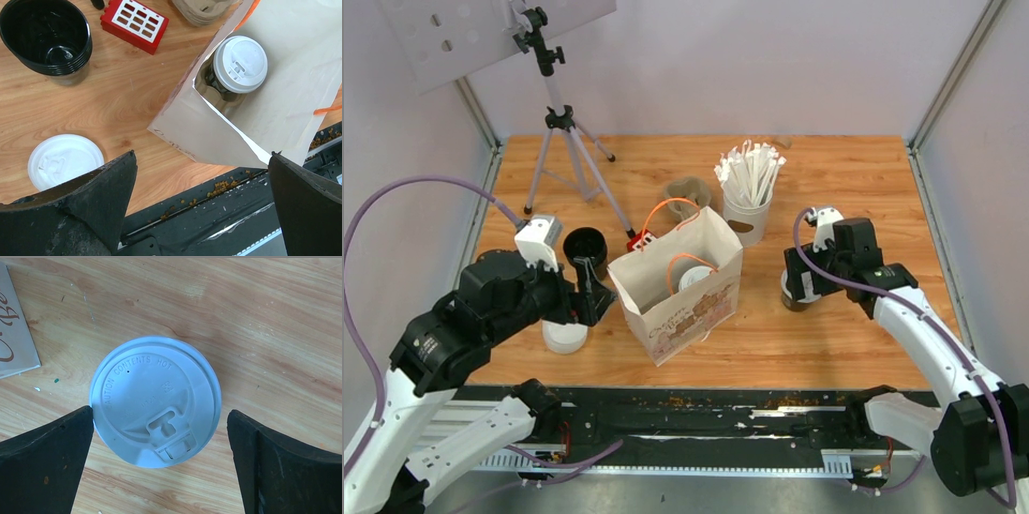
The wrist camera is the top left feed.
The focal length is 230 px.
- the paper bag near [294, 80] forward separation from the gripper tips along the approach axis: 0.153 m
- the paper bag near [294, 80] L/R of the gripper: right
